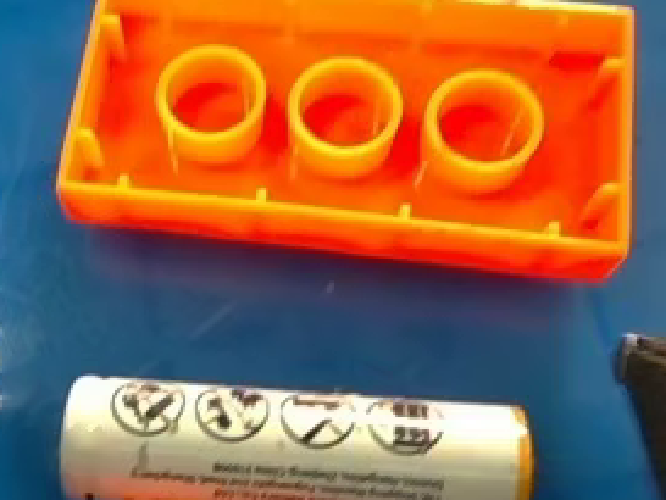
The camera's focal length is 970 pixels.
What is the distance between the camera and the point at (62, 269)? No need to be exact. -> Approximately 5 in.
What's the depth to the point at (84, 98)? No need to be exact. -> Approximately 4 in.
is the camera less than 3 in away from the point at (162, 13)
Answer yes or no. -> No.
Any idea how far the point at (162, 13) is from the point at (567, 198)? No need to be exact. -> Approximately 2 in.
